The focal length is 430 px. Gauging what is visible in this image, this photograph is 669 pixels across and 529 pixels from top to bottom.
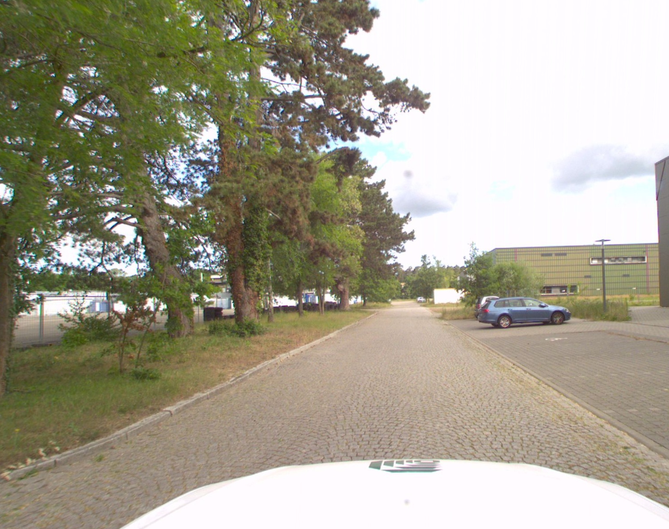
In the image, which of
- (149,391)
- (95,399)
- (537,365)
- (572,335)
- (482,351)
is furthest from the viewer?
(572,335)

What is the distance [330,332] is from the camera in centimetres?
2007

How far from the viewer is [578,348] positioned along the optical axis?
11510 millimetres

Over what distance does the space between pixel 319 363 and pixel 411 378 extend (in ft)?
11.1

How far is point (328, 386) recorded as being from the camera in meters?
7.97

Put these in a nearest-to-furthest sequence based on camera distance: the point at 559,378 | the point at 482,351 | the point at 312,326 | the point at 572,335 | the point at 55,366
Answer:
1. the point at 559,378
2. the point at 55,366
3. the point at 482,351
4. the point at 572,335
5. the point at 312,326

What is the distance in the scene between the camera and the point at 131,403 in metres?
6.50

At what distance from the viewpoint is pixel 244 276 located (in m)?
16.4

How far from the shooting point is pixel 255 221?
16.5m

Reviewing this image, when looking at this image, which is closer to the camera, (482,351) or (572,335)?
(482,351)

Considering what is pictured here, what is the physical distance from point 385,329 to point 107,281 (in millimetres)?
12736

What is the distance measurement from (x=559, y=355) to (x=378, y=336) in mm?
8817

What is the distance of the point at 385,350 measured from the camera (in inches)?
503

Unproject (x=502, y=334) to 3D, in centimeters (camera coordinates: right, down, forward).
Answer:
(715, 290, 1736)

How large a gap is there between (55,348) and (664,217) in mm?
33393

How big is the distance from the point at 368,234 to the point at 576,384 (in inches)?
1318

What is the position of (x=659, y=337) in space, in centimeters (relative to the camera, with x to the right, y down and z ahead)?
(1022, 223, 1213)

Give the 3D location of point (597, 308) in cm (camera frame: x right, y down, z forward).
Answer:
(1401, 229, 2107)

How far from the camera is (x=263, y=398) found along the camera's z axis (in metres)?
7.20

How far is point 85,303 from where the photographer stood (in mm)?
18459

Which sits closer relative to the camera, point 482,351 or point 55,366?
point 55,366

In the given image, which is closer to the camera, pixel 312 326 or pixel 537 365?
pixel 537 365

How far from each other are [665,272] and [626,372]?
981 inches
